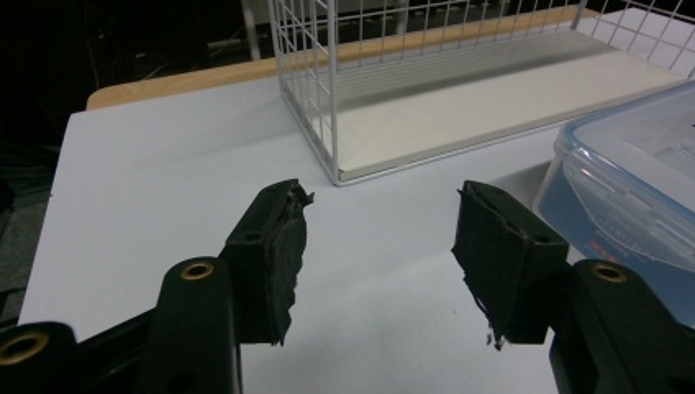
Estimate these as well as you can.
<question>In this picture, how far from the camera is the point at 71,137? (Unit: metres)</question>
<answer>0.322 m</answer>
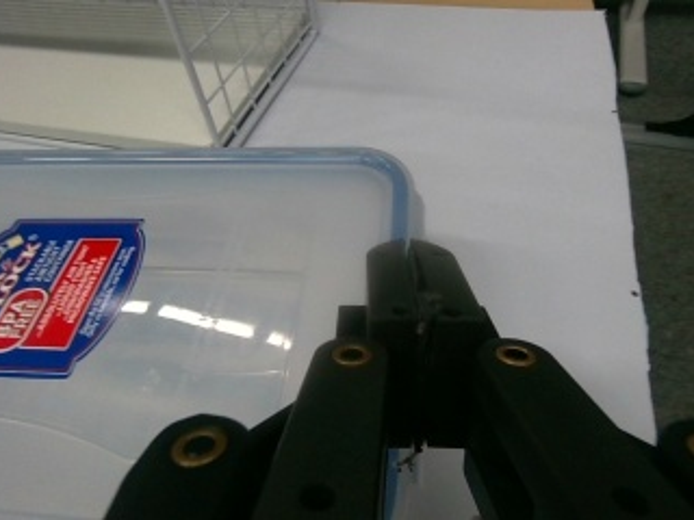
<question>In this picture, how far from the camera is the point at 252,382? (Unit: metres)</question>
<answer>0.172 m</answer>
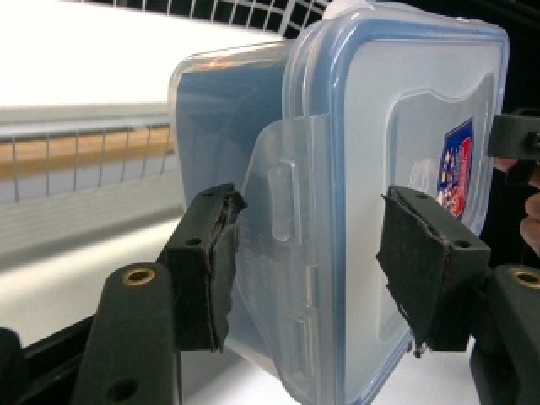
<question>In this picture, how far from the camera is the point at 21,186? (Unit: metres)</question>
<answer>0.361 m</answer>
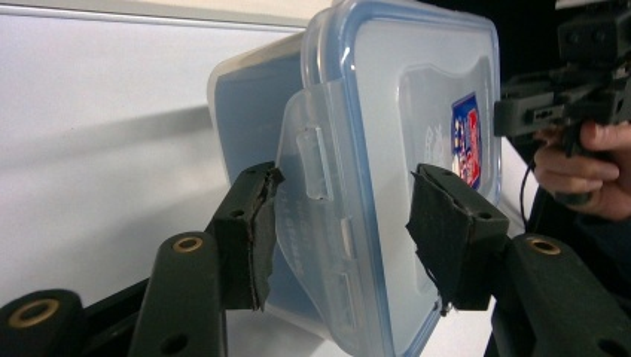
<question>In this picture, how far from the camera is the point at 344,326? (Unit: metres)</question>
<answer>0.107 m</answer>
